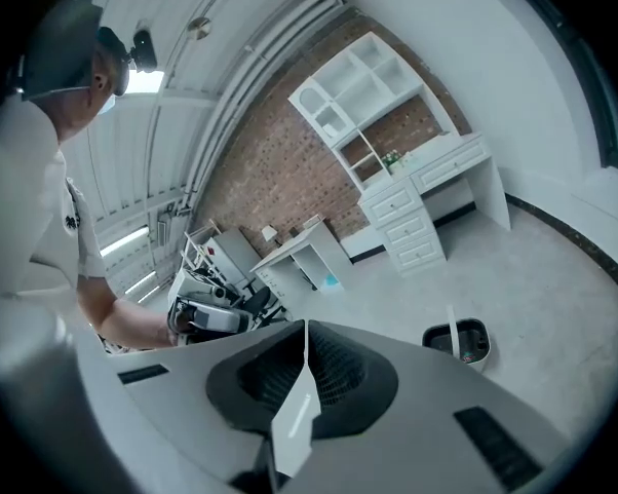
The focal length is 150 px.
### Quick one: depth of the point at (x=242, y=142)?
about 184.0 centimeters

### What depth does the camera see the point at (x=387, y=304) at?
about 108.4 centimeters

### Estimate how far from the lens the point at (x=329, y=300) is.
about 165.8 centimeters

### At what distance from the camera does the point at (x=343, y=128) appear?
about 111.9 centimeters

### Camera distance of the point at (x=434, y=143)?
about 97.9 centimeters

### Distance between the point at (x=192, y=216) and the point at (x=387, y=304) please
about 398.4 centimeters

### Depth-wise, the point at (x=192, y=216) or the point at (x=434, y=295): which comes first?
the point at (x=434, y=295)

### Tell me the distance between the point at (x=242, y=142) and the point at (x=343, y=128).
about 148.2 centimeters

